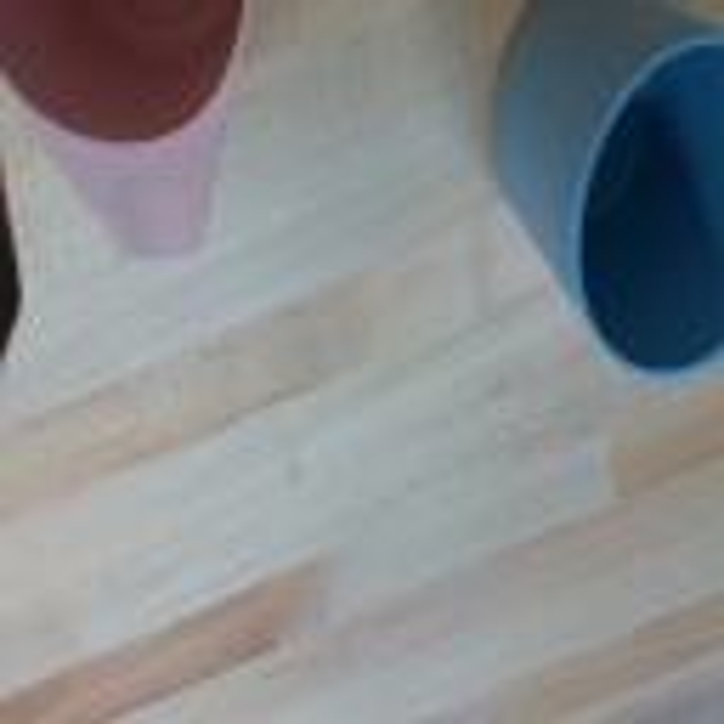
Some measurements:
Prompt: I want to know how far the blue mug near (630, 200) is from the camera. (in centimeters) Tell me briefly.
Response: Maybe 31.8 cm.

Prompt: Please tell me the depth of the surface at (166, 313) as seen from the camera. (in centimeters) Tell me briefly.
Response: 32.1 cm or so.

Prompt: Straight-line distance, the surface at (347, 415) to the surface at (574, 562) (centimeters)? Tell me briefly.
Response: About 15.2 cm apart.

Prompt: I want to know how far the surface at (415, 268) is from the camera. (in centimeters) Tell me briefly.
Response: Close to 32.9 cm.

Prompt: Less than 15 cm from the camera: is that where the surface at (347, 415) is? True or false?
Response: false

